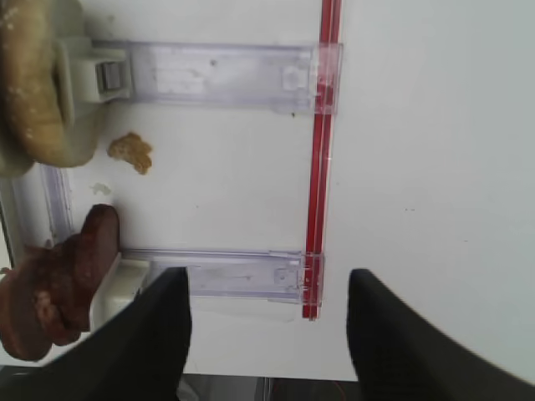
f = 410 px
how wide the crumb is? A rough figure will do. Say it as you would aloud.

One inch

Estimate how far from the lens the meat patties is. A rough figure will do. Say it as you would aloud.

Nine inches

